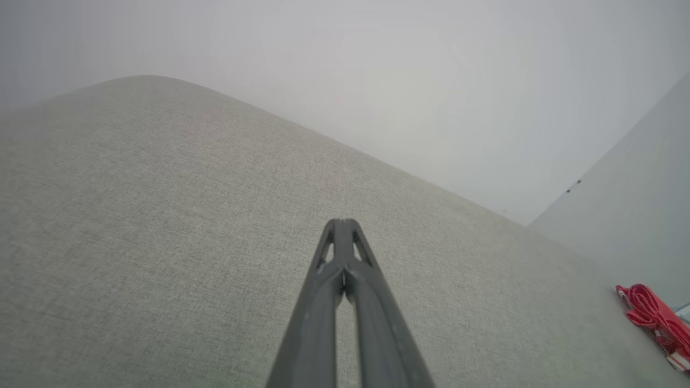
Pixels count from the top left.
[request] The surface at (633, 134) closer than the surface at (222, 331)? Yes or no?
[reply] No
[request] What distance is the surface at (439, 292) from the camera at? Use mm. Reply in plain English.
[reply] The surface at (439, 292) sits about 269mm away.
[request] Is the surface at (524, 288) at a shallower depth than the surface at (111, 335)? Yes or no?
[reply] No
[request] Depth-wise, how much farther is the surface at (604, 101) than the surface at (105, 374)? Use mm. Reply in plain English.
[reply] About 480mm further away.
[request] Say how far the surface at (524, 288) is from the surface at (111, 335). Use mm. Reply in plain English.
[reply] Straight line: 420mm.
